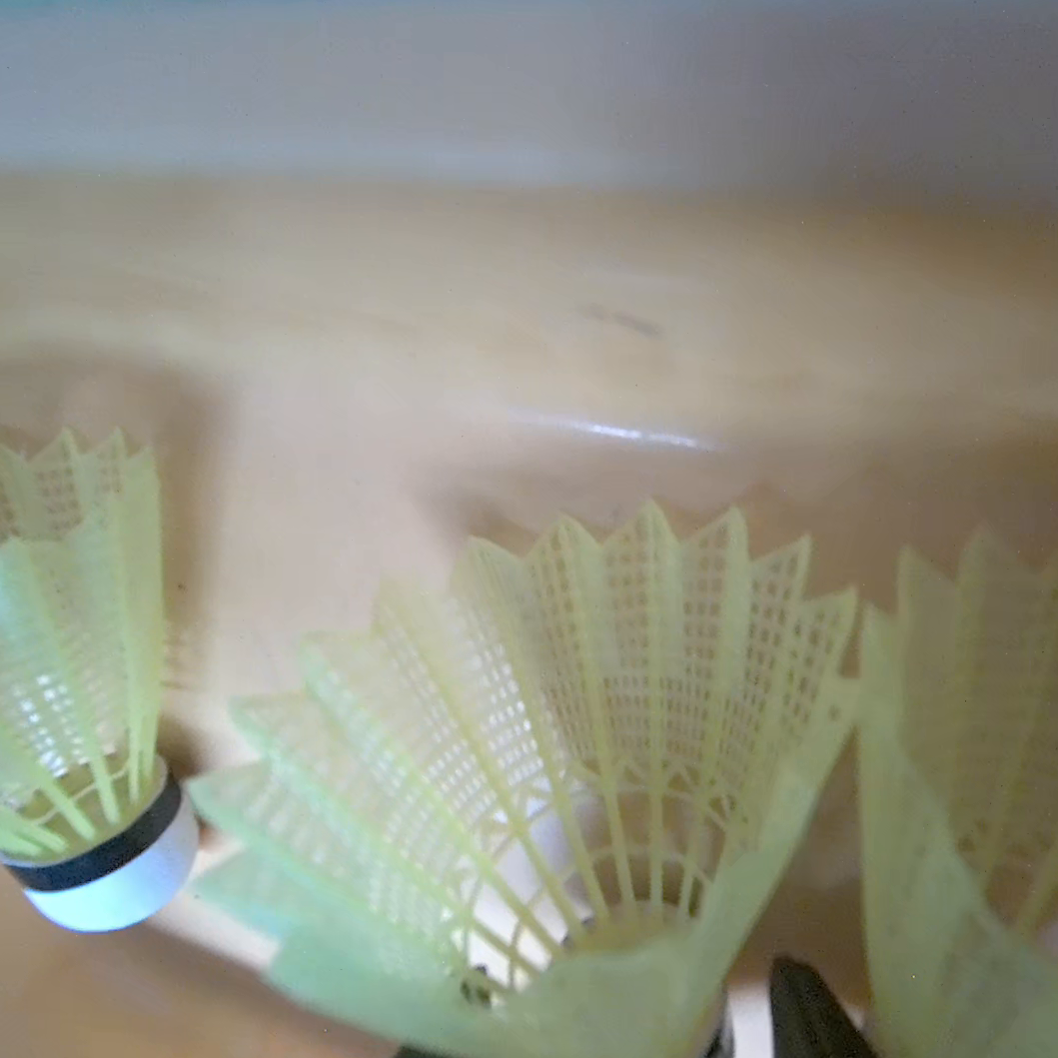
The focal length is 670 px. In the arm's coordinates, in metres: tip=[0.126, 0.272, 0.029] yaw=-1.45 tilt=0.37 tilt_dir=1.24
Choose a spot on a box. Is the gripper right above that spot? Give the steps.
Box: pixel (580, 302)
Spot straight below the gripper: (612, 992)
Gap right in the picture ≈ -0.010 m
Gap up in the picture ≈ 0.086 m
Picture right, in the arm's axes = (cos(yaw), sin(yaw)) = (cos(-1.45), sin(-1.45)) = (0.121, -0.993)
Picture up, in the arm's axes = (-sin(yaw), cos(yaw)) = (0.993, 0.121)
Move = gap right × picture right + gap up × picture up = -0.010 × (0.121, -0.993) + 0.086 × (0.993, 0.121) = (0.084, 0.020) m
Goal = tip + move = (0.126, 0.272) + (0.084, 0.020) = (0.210, 0.292) m
Length of the move = √(0.084² + 0.020²) = 0.086 m
Lined up (within 0.02 m)? 0.086 ≥ 0.02, so no
